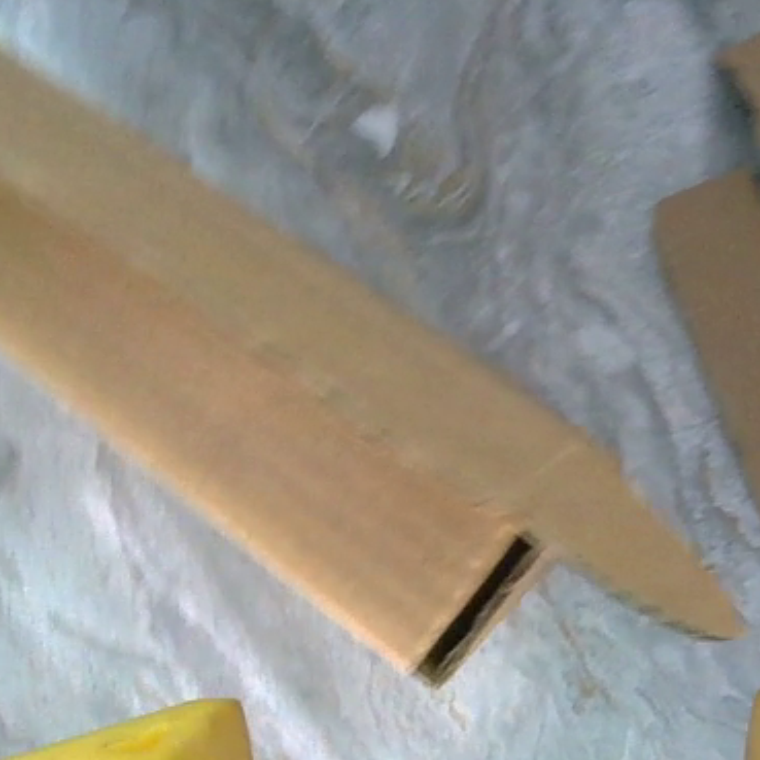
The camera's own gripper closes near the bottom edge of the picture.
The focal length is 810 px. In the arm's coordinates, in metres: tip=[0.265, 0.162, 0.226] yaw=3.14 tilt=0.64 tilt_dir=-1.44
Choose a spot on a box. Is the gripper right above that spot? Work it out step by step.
Box: pixel (242, 406)
Where the gripper would land: (557, 627)
Offset right in the image ≈ -0.050 m
Offset up in the image ≈ 0.050 m
Image right, in the arm's axes = (cos(yaw), sin(yaw)) = (cos(3.14), sin(3.14)) = (-1.000, 0.002)
Image up, in the arm's axes = (-sin(yaw), cos(yaw)) = (-0.002, -1.000)
Move = offset right × image right + offset up × image up = -0.050 × (-1.000, 0.002) + 0.050 × (-0.002, -1.000) = (0.050, -0.050) m
Goal = tip + move = (0.265, 0.162) + (0.050, -0.050) = (0.315, 0.112) m
Length of the move = √(0.050² + (-0.050)²) = 0.071 m
Lined up (within 0.02 m)? 0.071 ≥ 0.02, so no
